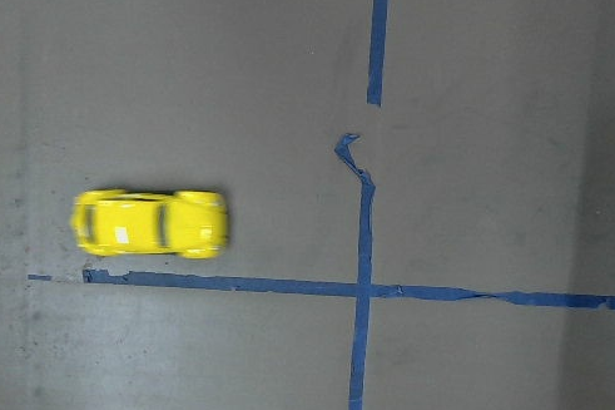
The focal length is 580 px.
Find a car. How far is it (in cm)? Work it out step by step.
Location: (114, 222)
Edges: (148, 254), (149, 193)
Size in pixels = √((149 - 148)² + (254 - 193)²) = 61 px
Physical size ≈ 4.4 cm
Depth = focal length × physical size / size in pixels = 580 × 4.4 / 61 = 41.8 cm
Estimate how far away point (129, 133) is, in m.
0.420
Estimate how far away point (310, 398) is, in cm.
44.2
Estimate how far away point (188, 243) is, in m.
0.411
